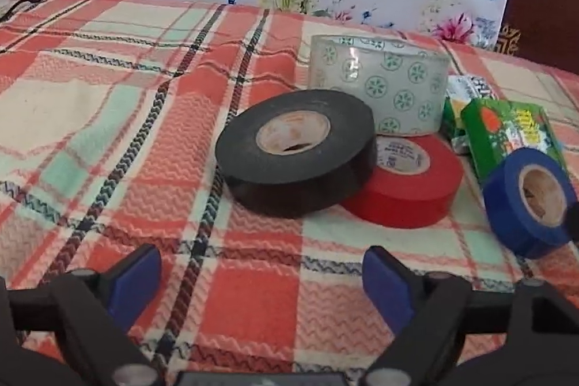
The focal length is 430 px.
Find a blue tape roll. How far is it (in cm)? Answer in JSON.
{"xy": [529, 235], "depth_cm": 16.6}
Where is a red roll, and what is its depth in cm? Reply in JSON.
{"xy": [414, 184], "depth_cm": 19.1}
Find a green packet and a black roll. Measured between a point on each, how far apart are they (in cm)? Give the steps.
Green packet: at (500, 127), depth ≈ 22.1 cm
Black roll: at (299, 152), depth ≈ 18.3 cm
Difference in the image plane ≈ 12.4 cm
Depth difference = 22.1 - 18.3 = 3.8 cm
Distance = √(difference in the image plane² + depth difference²) = √(12.4² + 3.8²) = 13.0 cm
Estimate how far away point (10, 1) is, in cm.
39.2
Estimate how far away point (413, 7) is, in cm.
46.2
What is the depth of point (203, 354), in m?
0.124
